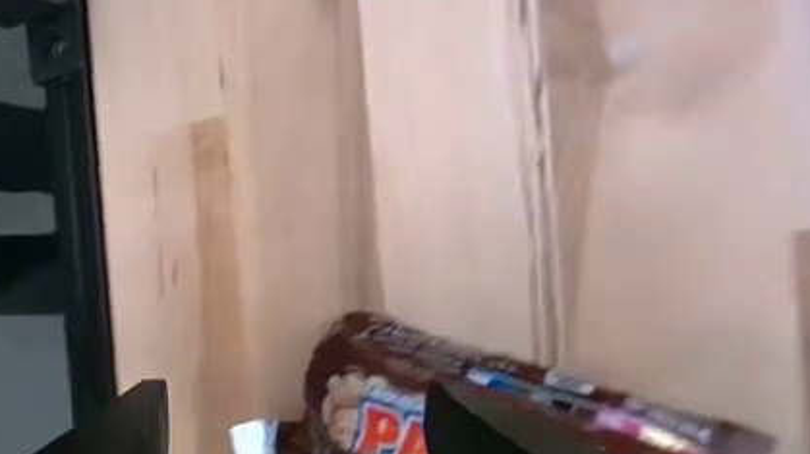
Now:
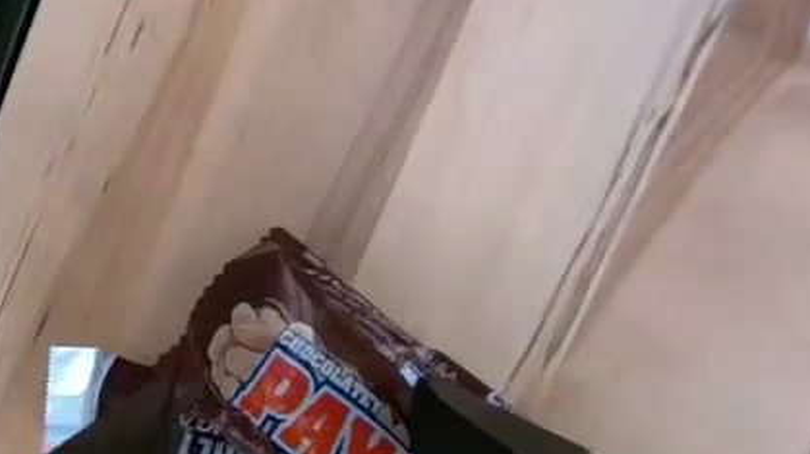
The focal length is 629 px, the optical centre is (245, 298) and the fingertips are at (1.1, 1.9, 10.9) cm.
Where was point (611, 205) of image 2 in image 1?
[539, 237]
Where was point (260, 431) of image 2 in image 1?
out of view
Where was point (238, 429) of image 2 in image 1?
out of view
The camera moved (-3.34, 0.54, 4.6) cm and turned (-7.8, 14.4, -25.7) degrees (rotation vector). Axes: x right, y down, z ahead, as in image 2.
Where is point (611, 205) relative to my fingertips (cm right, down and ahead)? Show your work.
Same point in image 1: (539, 237)
Lens distortion: small
With the camera's turn undone = (539, 237) rotated by (7.8, -14.4, 25.7) degrees = (385, 252)
Shift in x = 385 - 611 = -226 px
Pixels from centre = 385 - 245 = 140 px
Depth = (focal length × move right - pixels from centre × move ahead) / shift = (629 × (-3.34) - 140 × 4.6) / (-226) = (-2100.86 - 644) / (-226) = -2744.86 / (-226) = 12.1 cm
Right of the camera = (x - centre x) × depth / focal length = (611 - 245) × 12.1 / 629 = 7.0 cm
Down from the camera = (y - centre y) × depth / focal length = (205 - 298) × 12.1 / 629 = -1.8 cm
From the fingertips = (right, down, depth) - fingertips = (7.0, -1.8, 12.1) - (1.1, 1.9, 10.9) = (5.9, -3.7, 1.2) cm
Is that point where the fingertips would close? no
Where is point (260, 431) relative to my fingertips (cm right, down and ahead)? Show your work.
Same point in image 1: out of view, so can't triangulate
Estimated depth ≈ 11.9 cm
Right of the camera = (x - centre x) × depth / focal length = (260 - 245) × 11.9 / 629 = 0.3 cm
Down from the camera = (y - centre y) × depth / focal length = (431 - 298) × 11.9 / 629 = 2.5 cm
From the fingertips = (right, down, depth) - fingertips = (0.3, 2.5, 11.9) - (1.1, 1.9, 10.9) = (-0.8, 0.6, 1.0) cm
Is that point where the fingertips would close? maybe
